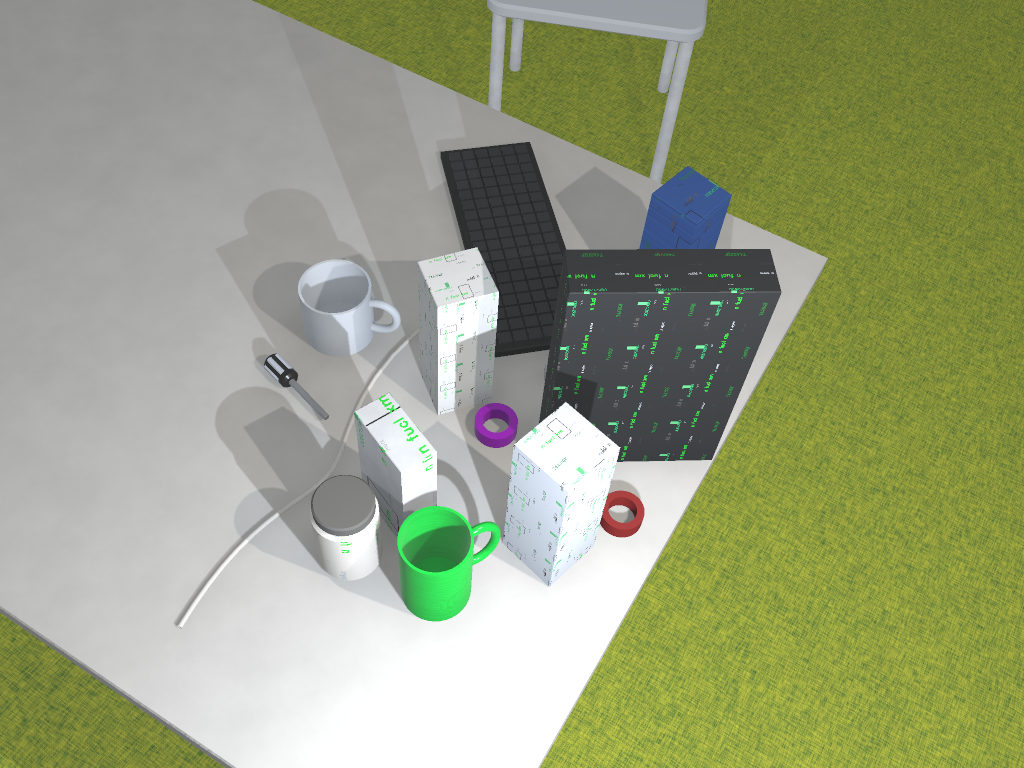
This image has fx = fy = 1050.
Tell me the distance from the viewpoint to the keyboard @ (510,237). 1.38 meters
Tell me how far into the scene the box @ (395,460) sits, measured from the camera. 1.00 meters
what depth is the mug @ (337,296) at 1.31 meters
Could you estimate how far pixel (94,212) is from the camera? 1.38 meters
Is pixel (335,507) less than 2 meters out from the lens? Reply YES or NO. YES
